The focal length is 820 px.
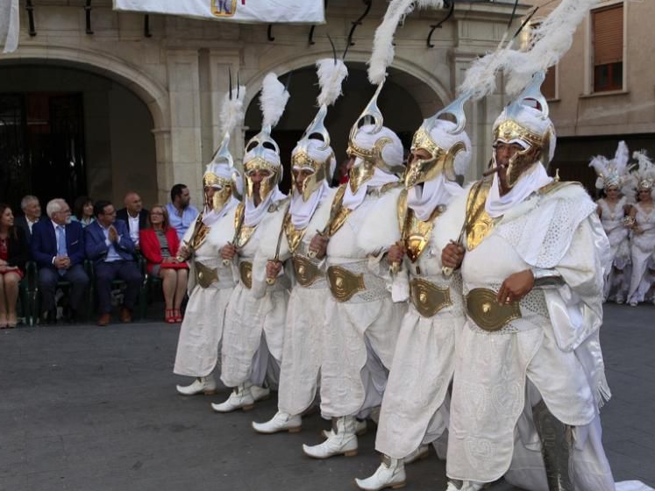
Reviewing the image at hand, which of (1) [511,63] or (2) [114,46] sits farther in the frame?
(2) [114,46]

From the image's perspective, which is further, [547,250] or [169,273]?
[169,273]

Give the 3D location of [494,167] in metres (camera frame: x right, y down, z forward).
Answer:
(0.77, -0.36, 3.77)

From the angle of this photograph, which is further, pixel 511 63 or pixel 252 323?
pixel 252 323

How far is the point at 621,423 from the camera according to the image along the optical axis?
5.12 metres

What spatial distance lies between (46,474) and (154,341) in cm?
358

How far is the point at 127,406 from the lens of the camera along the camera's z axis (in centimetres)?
582

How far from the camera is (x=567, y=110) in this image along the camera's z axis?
1924 cm

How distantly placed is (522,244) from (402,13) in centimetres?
197

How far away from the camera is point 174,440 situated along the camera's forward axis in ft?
16.5

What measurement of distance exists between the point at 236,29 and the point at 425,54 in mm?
2965

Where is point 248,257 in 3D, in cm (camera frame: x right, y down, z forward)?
(-54, 8, 565)

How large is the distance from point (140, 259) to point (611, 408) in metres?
5.56

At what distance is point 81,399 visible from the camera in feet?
19.7

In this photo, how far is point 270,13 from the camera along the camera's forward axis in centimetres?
1072

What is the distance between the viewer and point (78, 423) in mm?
5427

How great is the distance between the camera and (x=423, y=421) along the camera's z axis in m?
3.96

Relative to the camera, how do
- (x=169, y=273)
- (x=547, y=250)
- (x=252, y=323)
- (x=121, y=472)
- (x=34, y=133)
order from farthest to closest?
(x=34, y=133)
(x=169, y=273)
(x=252, y=323)
(x=121, y=472)
(x=547, y=250)

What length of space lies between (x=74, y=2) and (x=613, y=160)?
7178 millimetres

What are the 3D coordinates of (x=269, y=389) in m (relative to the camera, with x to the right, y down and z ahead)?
(-0.43, 1.07, 6.04)

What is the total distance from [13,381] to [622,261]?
7.40m

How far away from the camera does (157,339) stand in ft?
26.6

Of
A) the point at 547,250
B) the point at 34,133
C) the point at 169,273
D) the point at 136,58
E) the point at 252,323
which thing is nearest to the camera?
the point at 547,250
